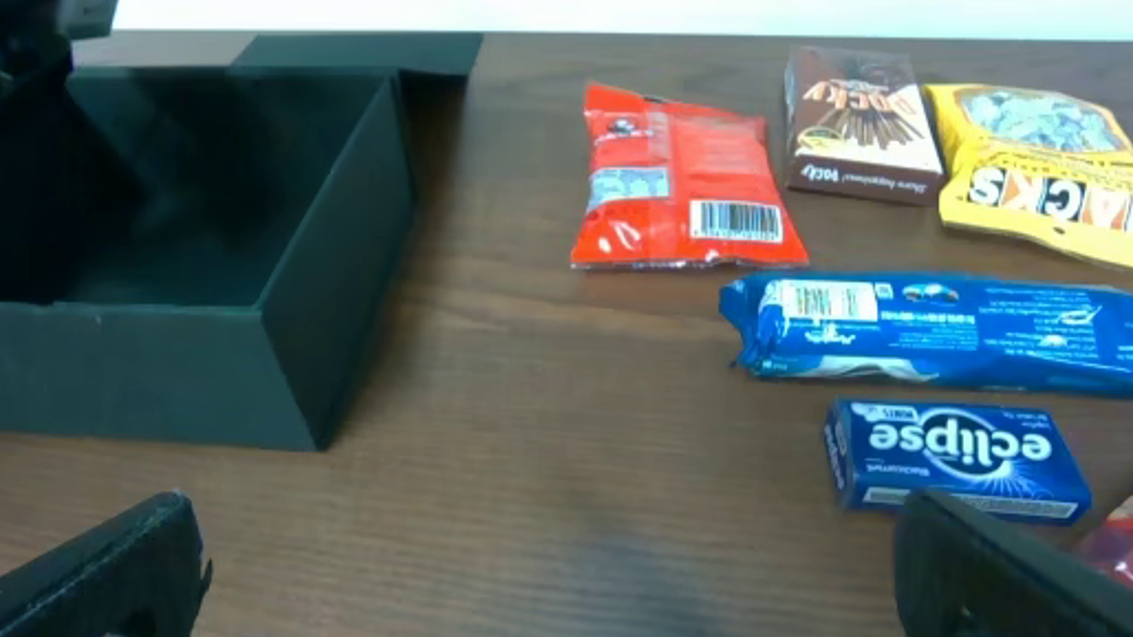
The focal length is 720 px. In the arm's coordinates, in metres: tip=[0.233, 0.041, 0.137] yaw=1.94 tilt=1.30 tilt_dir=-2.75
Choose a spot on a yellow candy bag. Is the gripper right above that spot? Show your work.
Yellow candy bag: at (1054, 186)
Spot straight below the gripper: below the picture
Offset right in the picture ≈ 0.249 m
Offset up in the picture ≈ 0.256 m
Picture right, in the arm's axes = (cos(yaw), sin(yaw)) = (cos(1.94), sin(1.94)) = (-0.361, 0.933)
Picture up, in the arm's axes = (-sin(yaw), cos(yaw)) = (-0.933, -0.361)
Move = offset right × picture right + offset up × picture up = 0.249 × (-0.361, 0.933) + 0.256 × (-0.933, -0.361) = (-0.329, 0.140) m
New position = tip + move = (0.233, 0.041) + (-0.329, 0.140) = (-0.096, 0.181) m
Length of the move = √((-0.329)² + 0.140²) = 0.358 m
Lined up (within 0.02 m)? 0.358 ≥ 0.02, so no
